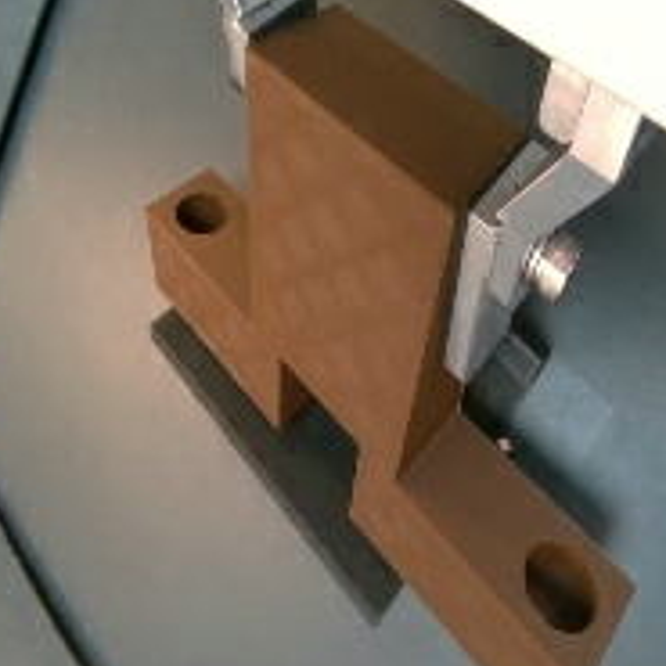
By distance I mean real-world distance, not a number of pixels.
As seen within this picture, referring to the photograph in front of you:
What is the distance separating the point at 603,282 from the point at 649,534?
2.57 inches

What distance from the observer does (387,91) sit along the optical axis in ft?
0.41

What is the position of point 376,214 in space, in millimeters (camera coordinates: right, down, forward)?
(9, -19, 118)

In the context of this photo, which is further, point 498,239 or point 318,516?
point 318,516

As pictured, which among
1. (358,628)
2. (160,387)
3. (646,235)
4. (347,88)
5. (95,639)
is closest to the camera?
(347,88)

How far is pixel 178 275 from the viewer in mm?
205

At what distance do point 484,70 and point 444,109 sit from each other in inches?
3.61

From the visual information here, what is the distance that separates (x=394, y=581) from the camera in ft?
0.62

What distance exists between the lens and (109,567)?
0.928 feet

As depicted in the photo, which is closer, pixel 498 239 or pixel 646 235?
pixel 498 239

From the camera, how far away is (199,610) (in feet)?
0.85

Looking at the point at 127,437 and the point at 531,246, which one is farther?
the point at 127,437

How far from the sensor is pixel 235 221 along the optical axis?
0.682 feet

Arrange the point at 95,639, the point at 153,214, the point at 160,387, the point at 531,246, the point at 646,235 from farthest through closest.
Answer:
the point at 95,639
the point at 160,387
the point at 153,214
the point at 646,235
the point at 531,246

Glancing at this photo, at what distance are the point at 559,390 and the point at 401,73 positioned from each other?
0.354 feet

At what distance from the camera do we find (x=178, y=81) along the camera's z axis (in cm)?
26.0

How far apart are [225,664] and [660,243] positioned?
8.67 inches

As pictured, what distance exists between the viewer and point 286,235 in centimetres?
14.5

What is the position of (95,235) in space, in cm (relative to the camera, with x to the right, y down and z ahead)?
(-11.8, -3.6, 28.3)

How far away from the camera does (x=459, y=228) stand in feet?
0.35

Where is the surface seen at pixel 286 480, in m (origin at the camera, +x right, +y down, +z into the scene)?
(-0.017, 0.040, 0.199)

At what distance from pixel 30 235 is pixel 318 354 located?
21.8cm

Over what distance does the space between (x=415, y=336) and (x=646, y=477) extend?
11.1 centimetres
